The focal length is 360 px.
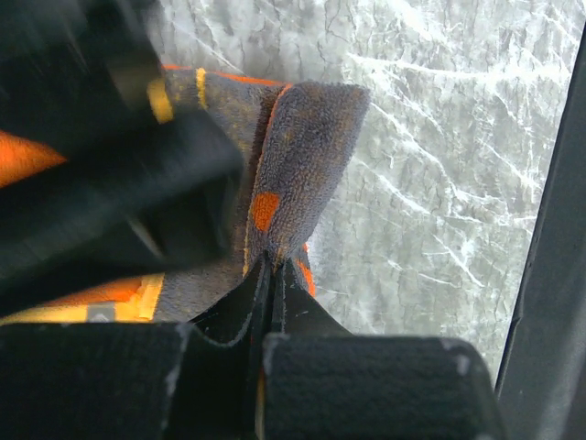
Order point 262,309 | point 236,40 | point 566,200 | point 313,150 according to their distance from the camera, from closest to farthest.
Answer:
1. point 262,309
2. point 313,150
3. point 236,40
4. point 566,200

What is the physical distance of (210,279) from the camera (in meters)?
0.161

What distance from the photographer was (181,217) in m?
0.097

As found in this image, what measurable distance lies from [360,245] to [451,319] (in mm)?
84

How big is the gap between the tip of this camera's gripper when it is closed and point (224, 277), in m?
0.027

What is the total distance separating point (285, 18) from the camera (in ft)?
0.580

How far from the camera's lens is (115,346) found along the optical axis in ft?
0.107

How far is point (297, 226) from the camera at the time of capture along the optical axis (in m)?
0.143

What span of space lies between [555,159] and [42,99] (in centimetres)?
27.2

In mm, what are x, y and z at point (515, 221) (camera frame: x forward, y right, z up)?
(229, 144, 1)

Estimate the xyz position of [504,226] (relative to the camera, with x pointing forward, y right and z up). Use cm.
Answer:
(22.8, 13.6, -0.3)

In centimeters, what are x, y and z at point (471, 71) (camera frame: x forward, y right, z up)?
(20.5, 10.4, 8.7)

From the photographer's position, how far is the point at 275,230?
0.143m

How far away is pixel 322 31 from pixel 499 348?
23.1 cm

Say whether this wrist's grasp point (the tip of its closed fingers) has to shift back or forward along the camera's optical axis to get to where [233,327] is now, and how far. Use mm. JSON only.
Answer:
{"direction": "back", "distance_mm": 72}

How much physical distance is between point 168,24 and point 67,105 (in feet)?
0.409

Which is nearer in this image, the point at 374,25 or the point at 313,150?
the point at 313,150

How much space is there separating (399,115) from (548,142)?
0.107m

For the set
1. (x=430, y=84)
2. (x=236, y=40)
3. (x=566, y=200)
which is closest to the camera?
(x=236, y=40)

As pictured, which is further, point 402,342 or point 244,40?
point 244,40

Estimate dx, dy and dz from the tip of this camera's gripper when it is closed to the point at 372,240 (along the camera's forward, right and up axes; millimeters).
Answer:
(57, 52, 7)

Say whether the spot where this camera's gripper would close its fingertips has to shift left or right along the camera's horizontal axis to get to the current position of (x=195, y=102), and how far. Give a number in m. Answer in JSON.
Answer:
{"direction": "left", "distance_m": 0.034}

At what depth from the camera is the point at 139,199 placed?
0.225 ft

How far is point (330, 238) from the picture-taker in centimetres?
20.0

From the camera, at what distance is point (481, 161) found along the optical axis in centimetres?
21.6

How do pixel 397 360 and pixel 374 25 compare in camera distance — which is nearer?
pixel 397 360

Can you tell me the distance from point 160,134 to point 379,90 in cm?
15.0
